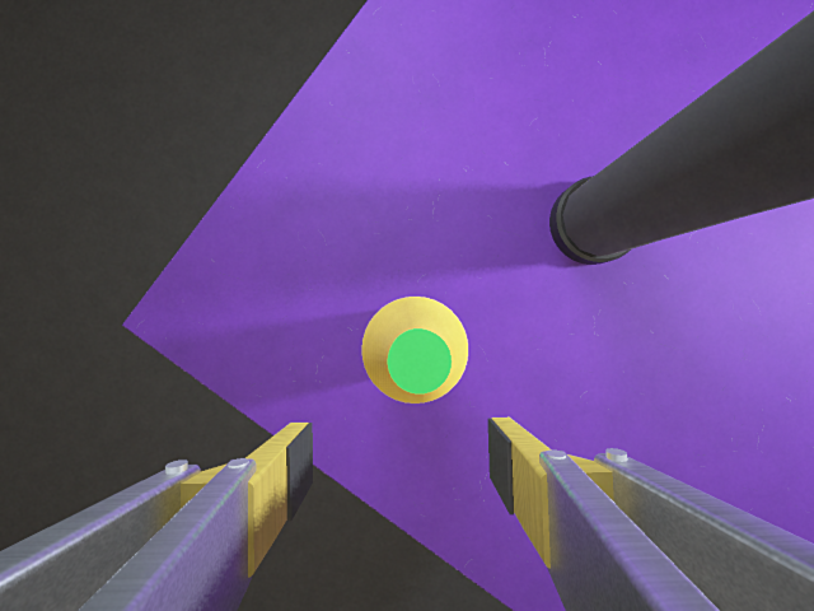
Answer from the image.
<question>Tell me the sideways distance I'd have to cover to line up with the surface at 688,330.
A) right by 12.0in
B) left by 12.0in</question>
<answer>A)</answer>
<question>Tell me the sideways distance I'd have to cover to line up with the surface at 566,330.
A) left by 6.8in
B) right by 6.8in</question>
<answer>B)</answer>
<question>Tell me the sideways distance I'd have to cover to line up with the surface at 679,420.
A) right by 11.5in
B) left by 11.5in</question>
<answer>A)</answer>
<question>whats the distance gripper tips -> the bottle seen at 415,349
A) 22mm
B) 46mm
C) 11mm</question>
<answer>B)</answer>
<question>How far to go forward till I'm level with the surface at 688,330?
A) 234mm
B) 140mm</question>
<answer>A)</answer>
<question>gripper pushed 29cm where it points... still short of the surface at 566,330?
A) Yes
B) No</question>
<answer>B)</answer>
